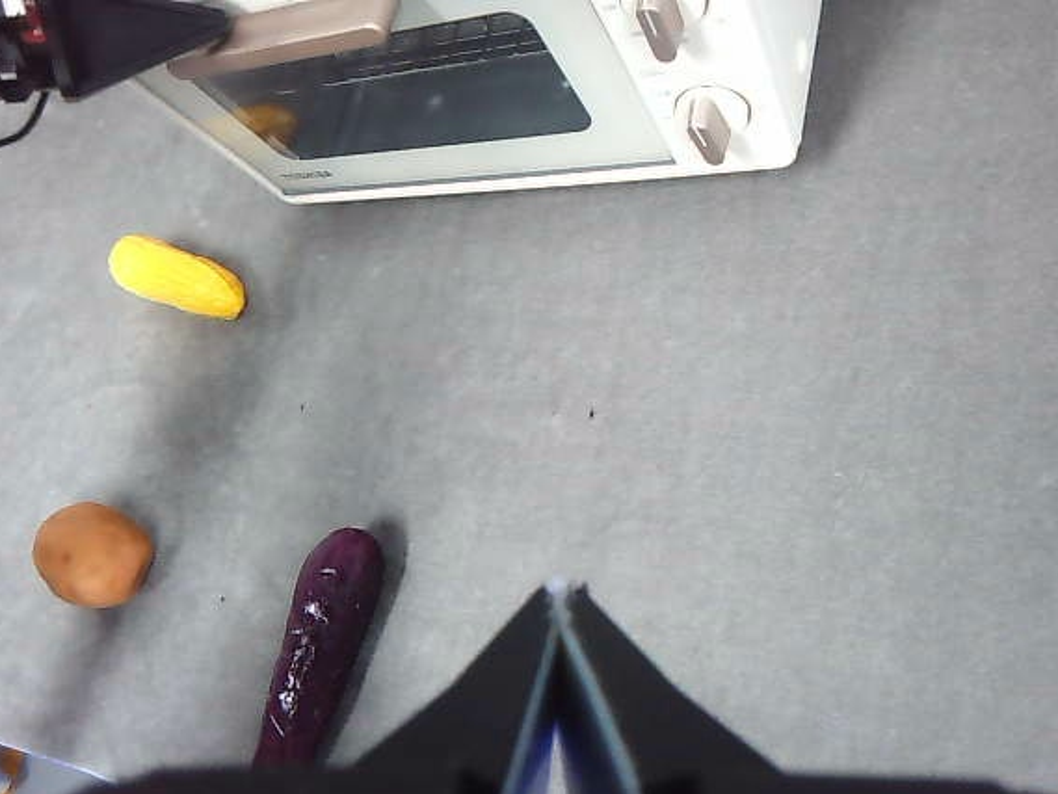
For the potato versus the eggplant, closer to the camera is the eggplant.
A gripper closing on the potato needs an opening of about 7.5cm.
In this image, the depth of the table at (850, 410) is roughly 42.0cm.
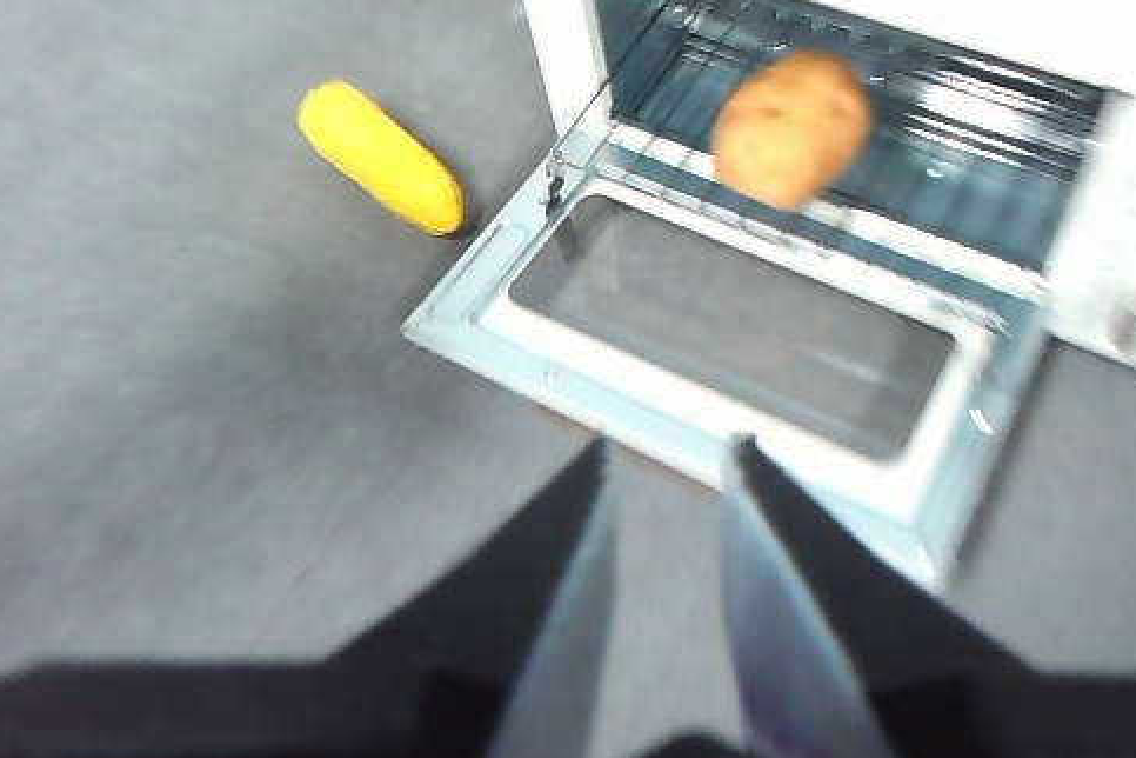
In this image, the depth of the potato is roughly 48.2cm.
